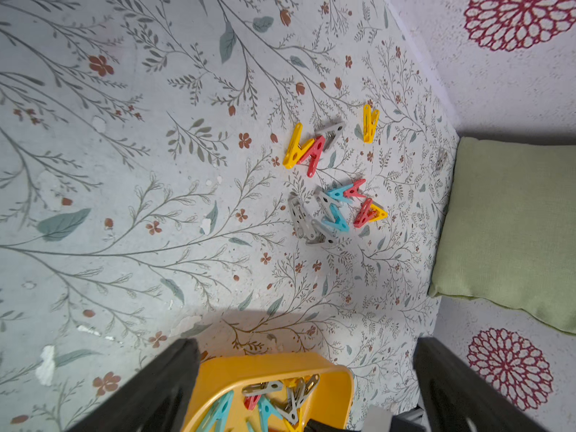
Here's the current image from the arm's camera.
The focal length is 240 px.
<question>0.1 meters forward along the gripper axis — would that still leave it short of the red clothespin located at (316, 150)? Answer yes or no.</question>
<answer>Yes</answer>
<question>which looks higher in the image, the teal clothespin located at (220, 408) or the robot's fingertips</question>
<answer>The robot's fingertips</answer>
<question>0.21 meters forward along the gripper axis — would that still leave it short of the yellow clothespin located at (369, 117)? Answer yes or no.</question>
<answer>Yes</answer>
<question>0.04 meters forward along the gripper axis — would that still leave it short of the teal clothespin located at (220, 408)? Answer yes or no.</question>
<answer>Yes</answer>
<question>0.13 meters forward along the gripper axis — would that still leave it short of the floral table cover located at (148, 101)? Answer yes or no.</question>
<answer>Yes</answer>
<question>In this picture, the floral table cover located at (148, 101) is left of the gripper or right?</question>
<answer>Left</answer>
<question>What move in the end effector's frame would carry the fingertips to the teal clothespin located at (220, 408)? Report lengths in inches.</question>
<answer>Left by 4.0 inches / down by 8.2 inches / forward by 3.3 inches</answer>
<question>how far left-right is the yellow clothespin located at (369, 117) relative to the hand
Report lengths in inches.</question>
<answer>Right by 3.6 inches</answer>
